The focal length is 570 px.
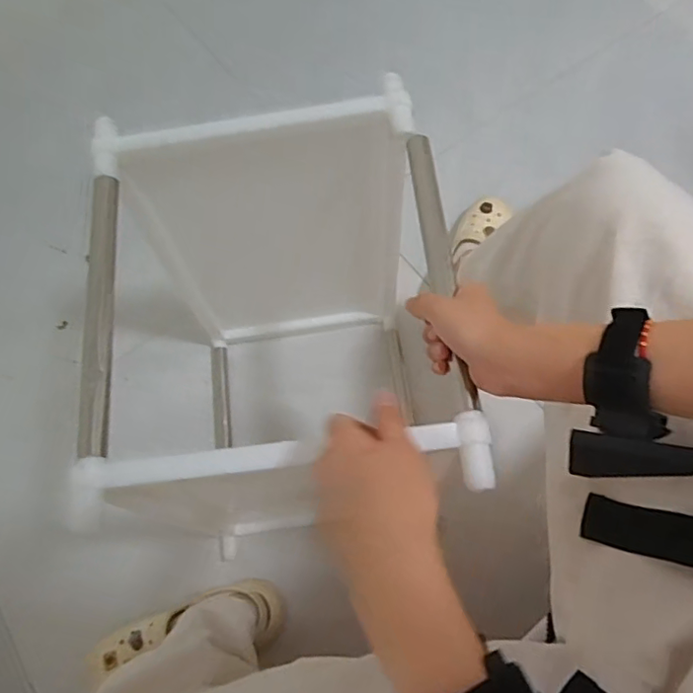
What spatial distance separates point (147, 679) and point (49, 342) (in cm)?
68.8

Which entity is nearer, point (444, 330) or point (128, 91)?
point (444, 330)

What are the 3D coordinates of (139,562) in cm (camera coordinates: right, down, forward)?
(-30.6, 31.9, 83.7)

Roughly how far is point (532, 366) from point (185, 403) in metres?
0.656

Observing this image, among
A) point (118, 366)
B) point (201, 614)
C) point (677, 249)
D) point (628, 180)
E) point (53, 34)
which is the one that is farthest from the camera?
point (53, 34)

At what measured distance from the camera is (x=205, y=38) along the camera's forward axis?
1.347m

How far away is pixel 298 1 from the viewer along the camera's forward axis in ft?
4.279

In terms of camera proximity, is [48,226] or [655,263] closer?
[655,263]

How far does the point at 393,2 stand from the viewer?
1301 mm

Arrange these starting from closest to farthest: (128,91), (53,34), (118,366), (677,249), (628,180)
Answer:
(677,249) → (628,180) → (118,366) → (53,34) → (128,91)

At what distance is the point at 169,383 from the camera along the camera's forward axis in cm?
88.5

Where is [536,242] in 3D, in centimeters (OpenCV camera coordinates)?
(17.8, -9.8, 53.1)

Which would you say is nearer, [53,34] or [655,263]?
[655,263]

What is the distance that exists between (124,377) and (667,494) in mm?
739

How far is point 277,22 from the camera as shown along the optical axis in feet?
4.351

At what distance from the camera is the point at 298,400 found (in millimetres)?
872

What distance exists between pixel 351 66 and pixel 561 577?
130.9 centimetres

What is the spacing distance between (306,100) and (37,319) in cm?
83.3

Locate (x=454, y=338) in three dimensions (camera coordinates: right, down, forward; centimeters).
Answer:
(7.6, -0.6, 39.9)

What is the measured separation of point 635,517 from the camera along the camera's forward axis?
36.6 centimetres

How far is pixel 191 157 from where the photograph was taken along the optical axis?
1.739 feet

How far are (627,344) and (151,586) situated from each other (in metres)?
0.739

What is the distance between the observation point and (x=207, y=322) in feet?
2.784
